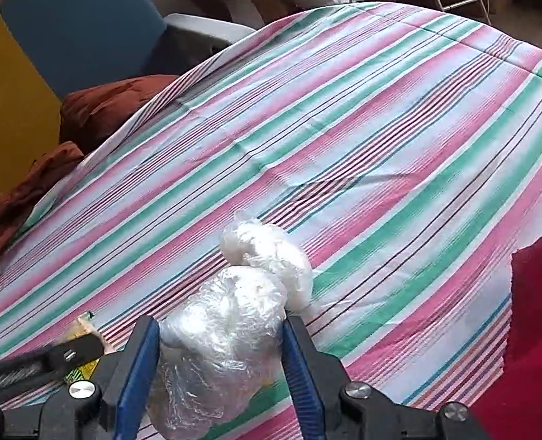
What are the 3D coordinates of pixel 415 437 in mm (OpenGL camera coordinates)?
(37, -50, -64)

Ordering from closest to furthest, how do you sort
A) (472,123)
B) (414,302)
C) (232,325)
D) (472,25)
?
(232,325) < (414,302) < (472,123) < (472,25)

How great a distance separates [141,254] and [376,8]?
522 mm

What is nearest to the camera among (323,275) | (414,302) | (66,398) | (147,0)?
(66,398)

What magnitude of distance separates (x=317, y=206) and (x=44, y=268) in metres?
0.307

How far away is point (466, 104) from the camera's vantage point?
29.1 centimetres

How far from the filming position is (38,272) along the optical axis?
329 millimetres

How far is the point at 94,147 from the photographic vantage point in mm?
580

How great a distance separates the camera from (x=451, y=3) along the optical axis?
1349 mm

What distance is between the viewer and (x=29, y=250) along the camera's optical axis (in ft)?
1.185

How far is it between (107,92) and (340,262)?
0.603 meters

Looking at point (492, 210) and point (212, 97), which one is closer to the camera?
point (492, 210)

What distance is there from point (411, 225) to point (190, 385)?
0.612 ft

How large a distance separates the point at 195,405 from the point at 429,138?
275mm

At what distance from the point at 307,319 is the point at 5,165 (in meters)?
1.008

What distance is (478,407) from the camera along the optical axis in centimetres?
14.3

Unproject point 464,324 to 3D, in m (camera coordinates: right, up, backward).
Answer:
(0.118, -0.060, -0.176)

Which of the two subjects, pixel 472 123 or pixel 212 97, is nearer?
pixel 472 123

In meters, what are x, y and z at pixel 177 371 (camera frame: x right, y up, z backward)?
(-0.031, -0.053, -0.108)

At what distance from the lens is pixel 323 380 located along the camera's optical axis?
8.2cm

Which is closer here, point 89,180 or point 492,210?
point 492,210

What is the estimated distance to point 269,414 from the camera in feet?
0.585

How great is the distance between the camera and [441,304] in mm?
189
